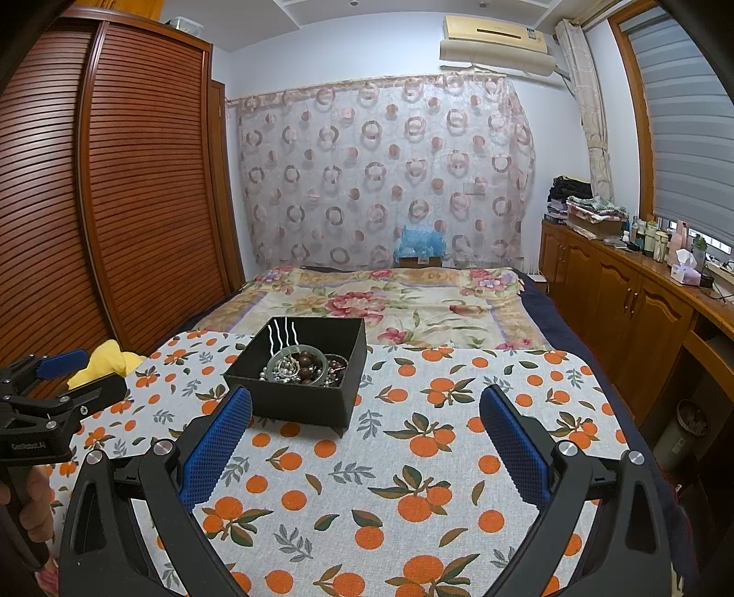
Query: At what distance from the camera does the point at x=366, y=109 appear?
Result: The point at x=366, y=109 sits about 1.704 m away.
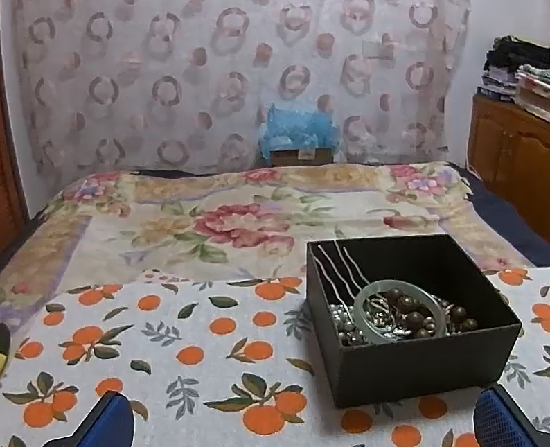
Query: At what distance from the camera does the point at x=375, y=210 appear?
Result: The point at x=375, y=210 sits about 1.245 m away.
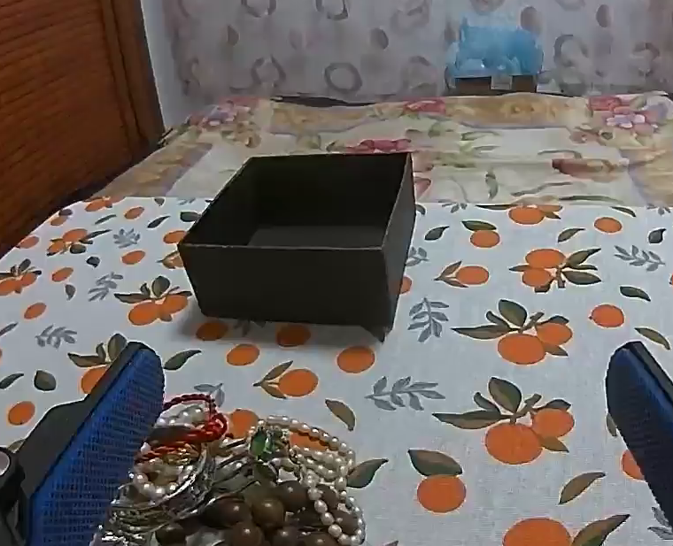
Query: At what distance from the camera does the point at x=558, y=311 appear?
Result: The point at x=558, y=311 sits about 0.308 m away.
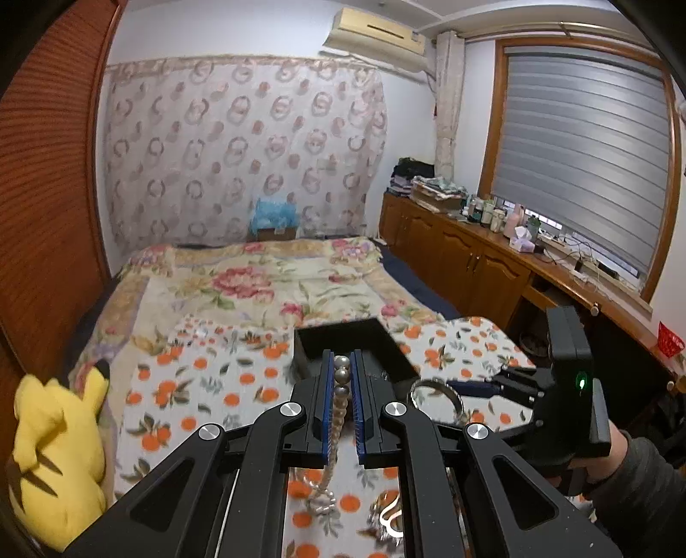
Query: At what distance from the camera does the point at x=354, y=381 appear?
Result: The point at x=354, y=381 sits about 0.098 m away.
